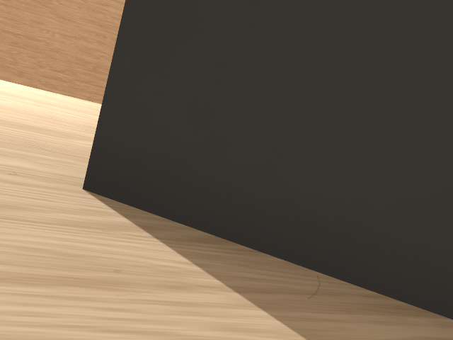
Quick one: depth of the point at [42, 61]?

268.5 cm

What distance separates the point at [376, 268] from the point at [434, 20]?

10.9 cm

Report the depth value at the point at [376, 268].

19.7 cm

